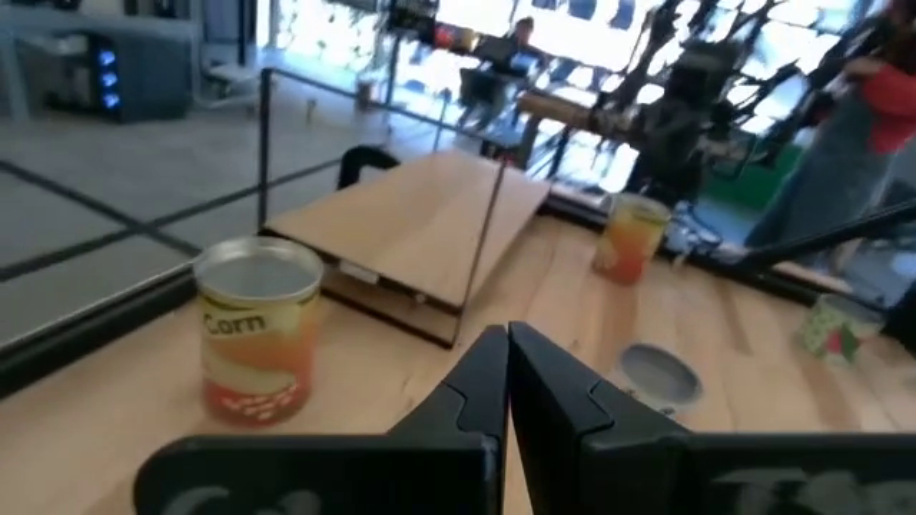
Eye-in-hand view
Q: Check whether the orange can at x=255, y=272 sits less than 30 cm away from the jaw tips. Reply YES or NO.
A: YES
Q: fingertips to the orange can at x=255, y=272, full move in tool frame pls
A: 13.3 cm left, 4.4 cm down, 15.8 cm forward
